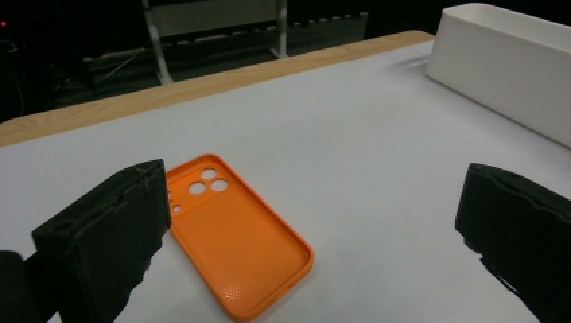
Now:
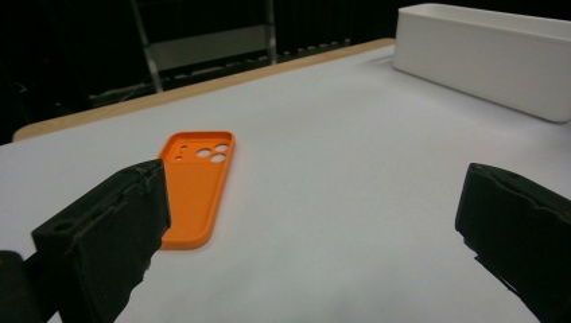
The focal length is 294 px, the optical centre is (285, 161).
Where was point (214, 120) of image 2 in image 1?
[222, 134]
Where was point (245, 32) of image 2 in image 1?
[255, 0]
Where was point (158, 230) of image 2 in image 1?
on the gripper
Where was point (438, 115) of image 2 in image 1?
[478, 147]
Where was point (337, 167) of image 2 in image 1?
[364, 216]
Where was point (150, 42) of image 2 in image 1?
[151, 5]
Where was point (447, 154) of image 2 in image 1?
hidden
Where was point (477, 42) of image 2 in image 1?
[536, 64]
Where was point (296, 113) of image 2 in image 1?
[317, 132]
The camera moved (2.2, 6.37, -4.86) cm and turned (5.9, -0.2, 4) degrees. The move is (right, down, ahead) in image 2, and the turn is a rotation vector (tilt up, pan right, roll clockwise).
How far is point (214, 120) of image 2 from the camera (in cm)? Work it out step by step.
In image 1: (222, 134)
Lens distortion: small
With the camera's turn undone = (222, 134) rotated by (-5.9, 0.2, -4) degrees = (223, 169)
Shift in y = 169 - 120 = 49 px
Pixels from centre = 169 - 161 = 8 px
Depth = (focal length × move down - pixels from centre × move ahead) / shift = (294 × 6.37 - 8 × (-4.86)) / 49 = (1872.78 - (-38.88)) / 49 = 1911.66 / 49 = 39.0 cm
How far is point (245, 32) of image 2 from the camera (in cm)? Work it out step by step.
In image 1: (255, 0)
Lens distortion: small
With the camera's turn undone = (255, 0) rotated by (-5.9, 0.2, -4) degrees = (248, 40)
Shift in y = 40 - 32 = 8 px, too small to triangulate
Estimated depth ≈ 179.1 cm
